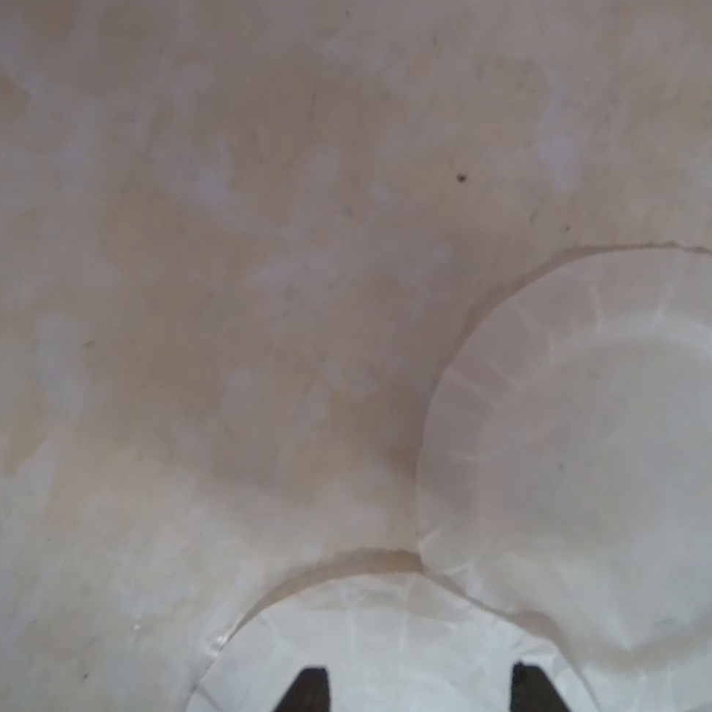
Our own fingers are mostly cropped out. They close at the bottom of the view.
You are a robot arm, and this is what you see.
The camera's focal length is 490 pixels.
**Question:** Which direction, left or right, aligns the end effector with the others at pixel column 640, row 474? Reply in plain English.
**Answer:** The others at pixel column 640, row 474 lies to the gripper's right.

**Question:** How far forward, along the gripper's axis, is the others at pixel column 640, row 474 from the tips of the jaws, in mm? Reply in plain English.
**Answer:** The remaining forward travel before the fingers are even with the others at pixel column 640, row 474 is 49 millimeters.

